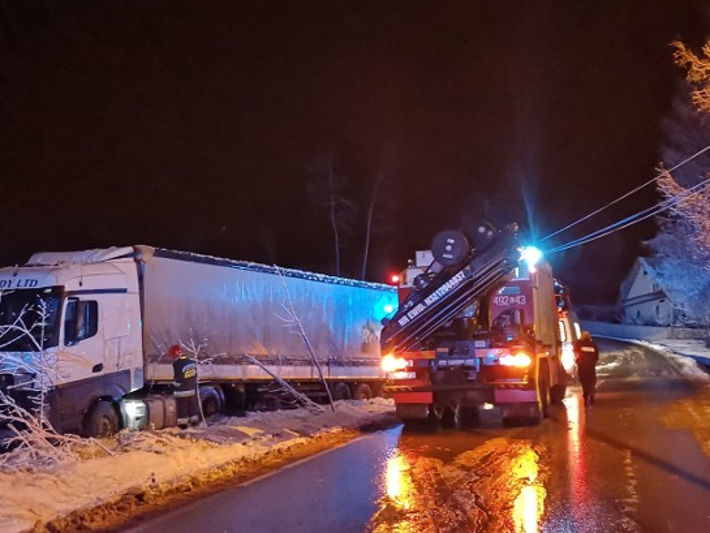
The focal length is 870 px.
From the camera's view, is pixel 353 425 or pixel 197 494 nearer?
pixel 197 494

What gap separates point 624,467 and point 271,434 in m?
6.10

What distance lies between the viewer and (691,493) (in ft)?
31.9

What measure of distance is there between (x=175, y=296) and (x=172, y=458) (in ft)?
19.4

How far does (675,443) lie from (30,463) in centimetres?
950

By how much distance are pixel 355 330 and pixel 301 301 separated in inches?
110

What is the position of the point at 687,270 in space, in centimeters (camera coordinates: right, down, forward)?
(1711, 23, 4608)

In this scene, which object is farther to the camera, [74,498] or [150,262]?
[150,262]

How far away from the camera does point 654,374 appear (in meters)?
31.4

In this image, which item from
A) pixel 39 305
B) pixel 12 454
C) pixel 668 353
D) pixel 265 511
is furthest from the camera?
pixel 668 353

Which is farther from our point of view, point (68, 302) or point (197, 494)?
point (68, 302)

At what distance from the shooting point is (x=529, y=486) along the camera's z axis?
1020 centimetres

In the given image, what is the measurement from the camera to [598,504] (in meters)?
9.15

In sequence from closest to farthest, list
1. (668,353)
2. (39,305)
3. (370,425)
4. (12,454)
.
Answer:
(12,454) < (39,305) < (370,425) < (668,353)

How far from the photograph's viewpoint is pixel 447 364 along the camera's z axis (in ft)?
52.8

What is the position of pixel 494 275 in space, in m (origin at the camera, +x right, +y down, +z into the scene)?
(2.51, 0.17, 15.94)

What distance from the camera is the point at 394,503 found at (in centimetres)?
930

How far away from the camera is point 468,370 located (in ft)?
52.5

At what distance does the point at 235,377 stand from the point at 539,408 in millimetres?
6613

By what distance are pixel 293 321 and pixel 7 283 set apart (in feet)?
24.1

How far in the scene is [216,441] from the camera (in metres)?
13.7

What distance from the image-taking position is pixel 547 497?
31.4ft

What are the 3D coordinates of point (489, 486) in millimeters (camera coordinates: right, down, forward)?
(1566, 2583, 10238)
